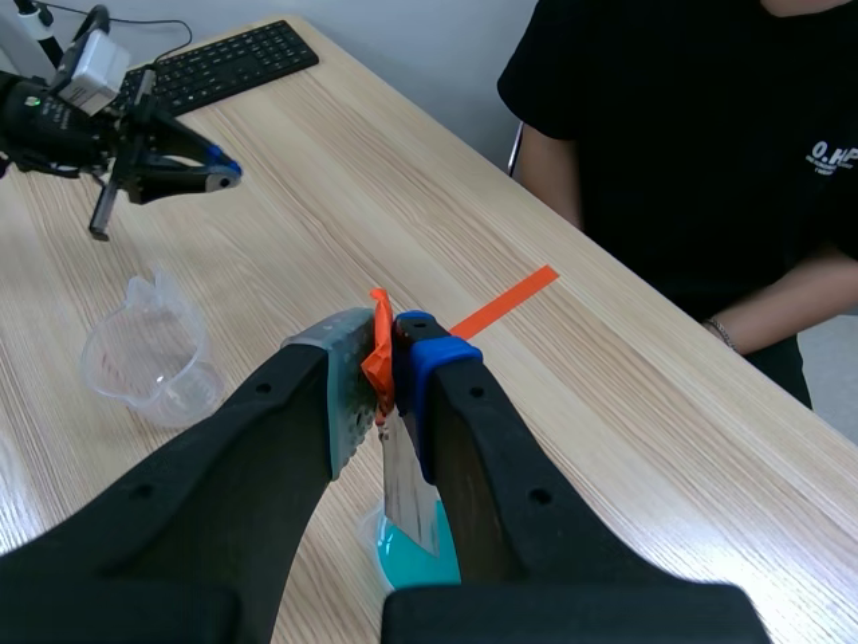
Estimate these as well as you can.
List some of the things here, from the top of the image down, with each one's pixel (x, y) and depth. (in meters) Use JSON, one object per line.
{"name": "black keyboard", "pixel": [204, 75], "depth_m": 0.734}
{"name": "orange strip", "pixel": [479, 321], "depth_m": 0.523}
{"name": "clear plastic cup", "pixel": [149, 354], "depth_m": 0.499}

